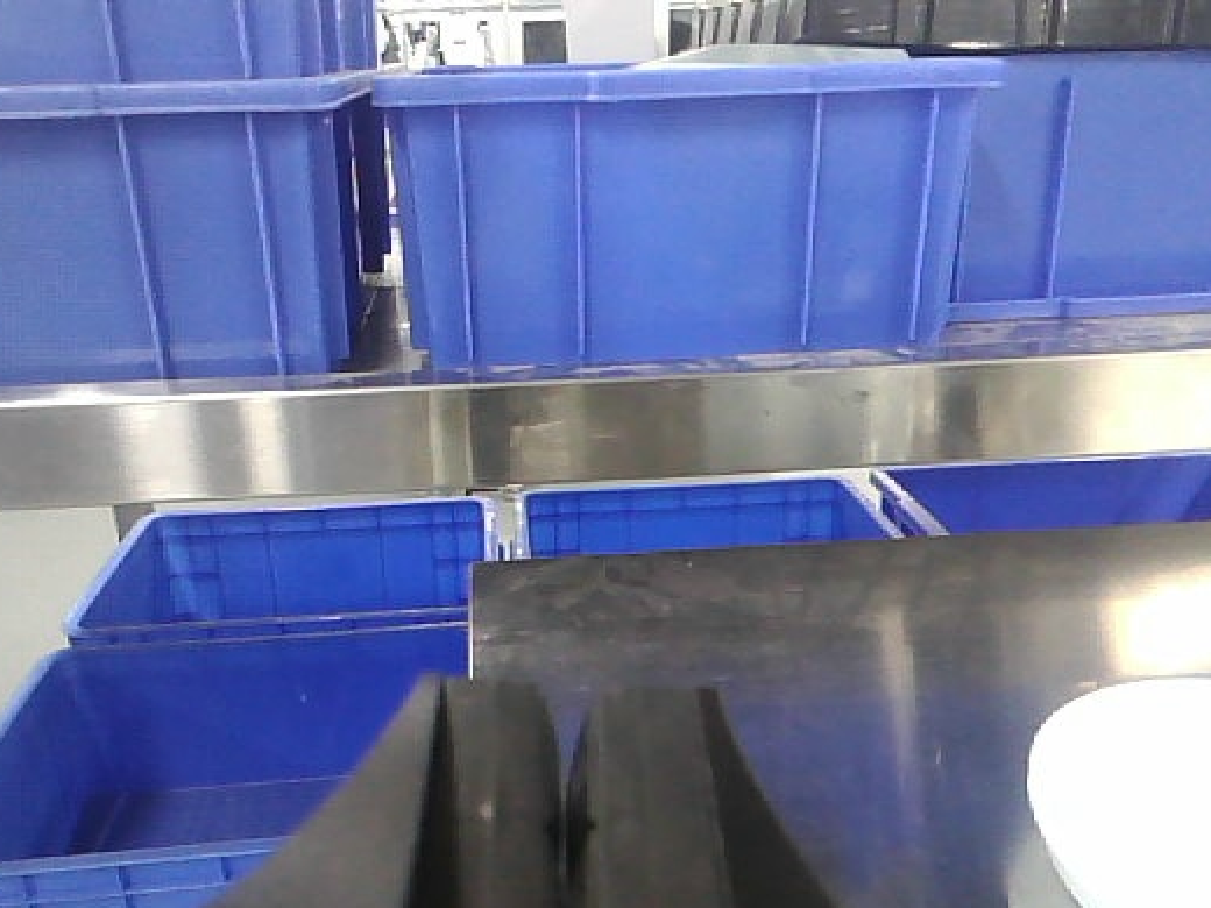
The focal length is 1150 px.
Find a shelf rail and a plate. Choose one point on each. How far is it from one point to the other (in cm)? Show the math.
Shelf rail: at (518, 429), depth: about 62.5 cm
Plate: at (1191, 850), depth: about 40.3 cm
Gap in the image plane: about 28.7 cm
Depth gap = 62.5 - 40.3 = 22.2 cm
Straight-line distance = sqrt(gap in the image plane^2 + depth gap^2) = sqrt(28.7^2 + 22.2^2) = 36.3 cm
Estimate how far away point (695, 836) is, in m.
0.09
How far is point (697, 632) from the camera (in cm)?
56.4
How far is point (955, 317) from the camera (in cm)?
77.6
